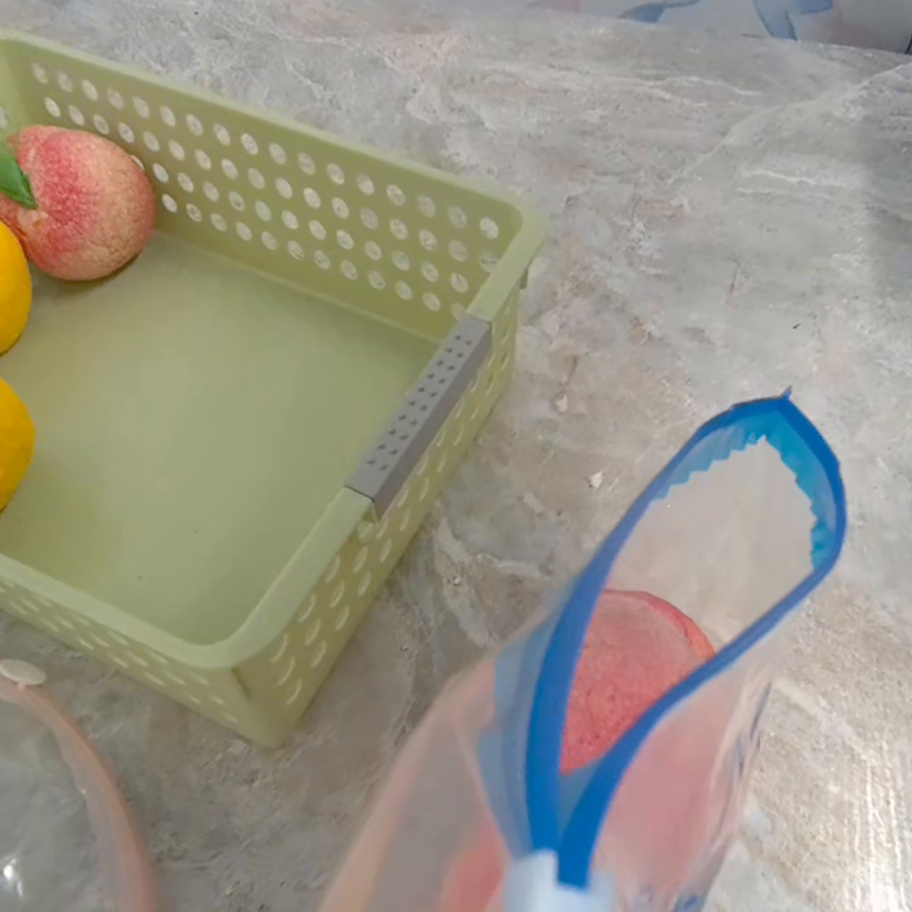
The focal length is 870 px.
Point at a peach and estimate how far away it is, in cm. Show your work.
Position in the image: (83, 231)
Endpoints: (41, 269), (106, 138)
Size in pixels = √((106 − 41)² + (269 − 138)²) = 146 px
True size ≈ 6.3 cm
Depth = focal length × true size / size in pixels = 870 × 6.3 / 146 = 37.5 cm
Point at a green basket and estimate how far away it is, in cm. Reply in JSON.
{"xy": [265, 388], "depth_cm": 39.2}
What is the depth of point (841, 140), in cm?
51.7
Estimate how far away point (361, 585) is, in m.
0.31
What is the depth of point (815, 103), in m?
0.54
